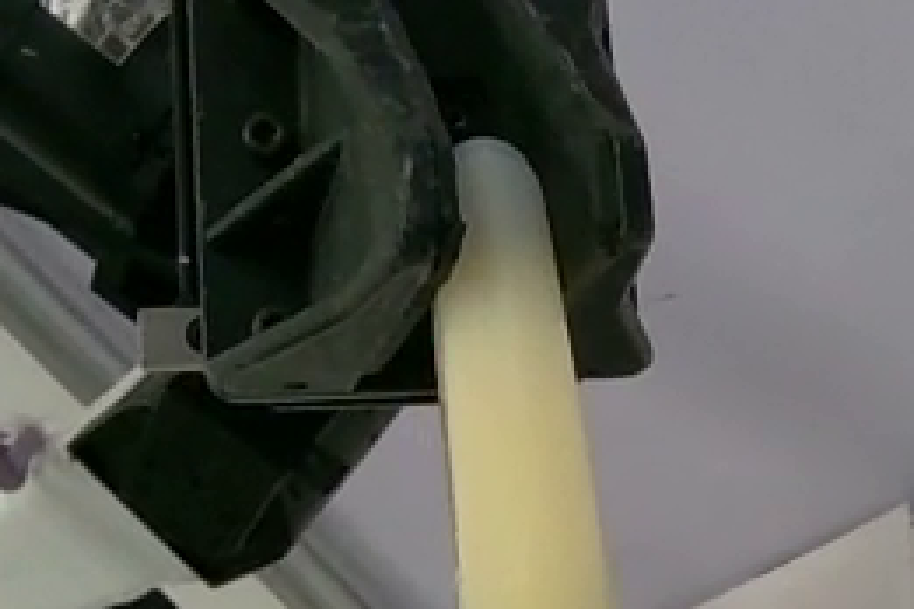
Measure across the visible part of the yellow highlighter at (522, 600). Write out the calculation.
True span ≈ 1.4 cm
Opposite edges: (461, 607), (611, 592)
Apparent span = √((611 - 461)² + (607 - 592)²) = 151 px
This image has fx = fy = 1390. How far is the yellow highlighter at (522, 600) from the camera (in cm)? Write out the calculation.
Depth = focal length · true span / apparent span = 1390 · 1.4 / 151 = 12.9 cm
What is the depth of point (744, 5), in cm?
58.8
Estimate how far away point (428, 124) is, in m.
0.154
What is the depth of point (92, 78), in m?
0.291
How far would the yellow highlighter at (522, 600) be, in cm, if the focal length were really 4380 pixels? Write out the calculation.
Depth = focal length · true span / apparent span = 4380 · 1.4 / 151 = 40.6 cm
